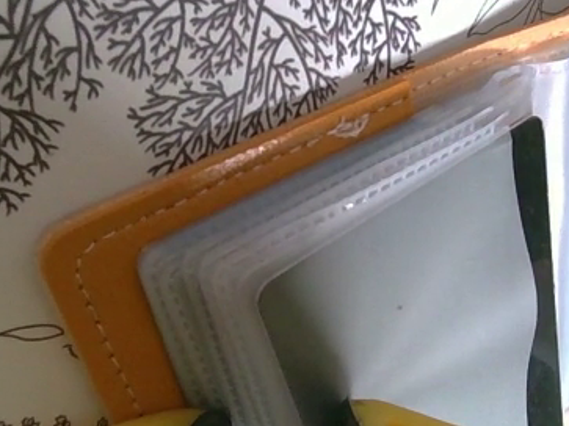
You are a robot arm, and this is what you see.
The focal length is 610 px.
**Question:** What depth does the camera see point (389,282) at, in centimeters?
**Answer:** about 8.9 cm

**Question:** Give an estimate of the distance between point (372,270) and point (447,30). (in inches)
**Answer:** about 1.6 in

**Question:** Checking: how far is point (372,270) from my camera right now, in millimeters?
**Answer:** about 86 mm

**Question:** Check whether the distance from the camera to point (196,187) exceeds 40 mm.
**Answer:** yes

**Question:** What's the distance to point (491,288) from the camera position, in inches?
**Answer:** about 4.0 in

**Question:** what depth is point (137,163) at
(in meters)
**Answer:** about 0.076 m

